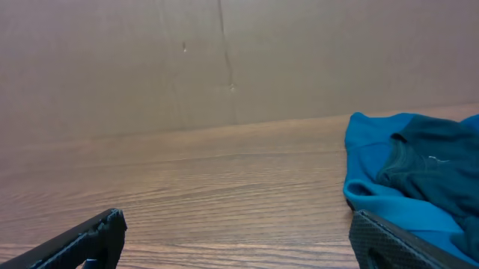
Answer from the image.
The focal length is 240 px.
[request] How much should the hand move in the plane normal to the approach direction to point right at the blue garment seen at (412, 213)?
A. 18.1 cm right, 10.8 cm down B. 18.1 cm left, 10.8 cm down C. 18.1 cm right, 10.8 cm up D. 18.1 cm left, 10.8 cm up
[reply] A.
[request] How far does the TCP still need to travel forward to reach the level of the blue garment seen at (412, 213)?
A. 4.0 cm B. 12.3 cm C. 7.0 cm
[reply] B.
